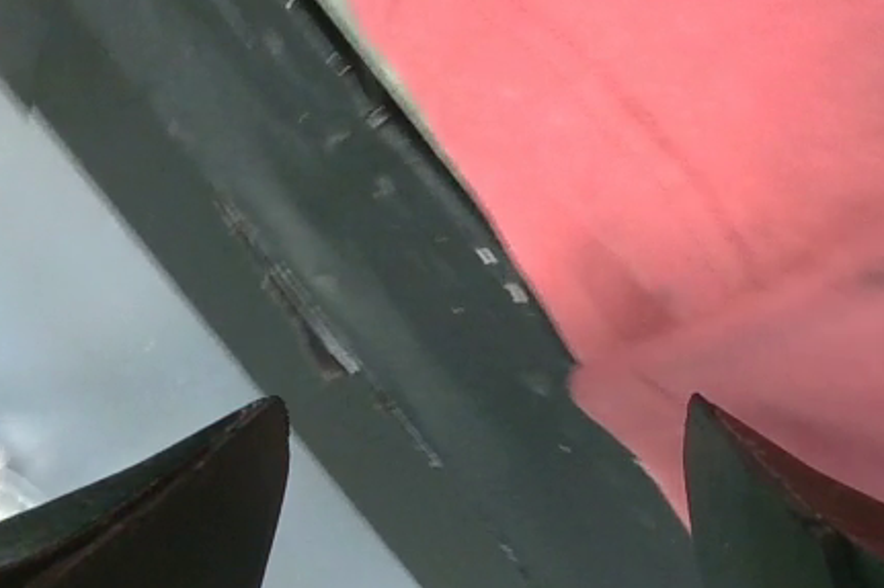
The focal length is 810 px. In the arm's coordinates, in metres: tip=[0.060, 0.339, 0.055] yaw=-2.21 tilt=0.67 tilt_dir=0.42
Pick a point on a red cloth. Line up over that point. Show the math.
Red cloth: pixel (788, 101)
Spot straight below the gripper: (600, 313)
Error right in the picture ~ 0.033 m
Error up in the picture ~ 0.053 m
Picture right, in the arm's axes = (cos(yaw), sin(yaw)) = (cos(-2.21), sin(-2.21)) = (-0.597, -0.803)
Picture up, in the arm's axes = (-sin(yaw), cos(yaw)) = (0.803, -0.597)
Move = error right * picture right + error up * picture up = 0.033 * (-0.597, -0.803) + 0.053 * (0.803, -0.597) = (0.023, -0.058) m
New position = tip + move = (0.060, 0.339) + (0.023, -0.058) = (0.083, 0.281) m
Length of the move = sqrt(0.023**2 + (-0.058)**2) = 0.062 m
Lined up already (within 0.02 m)? 0.062 >= 0.02, so no
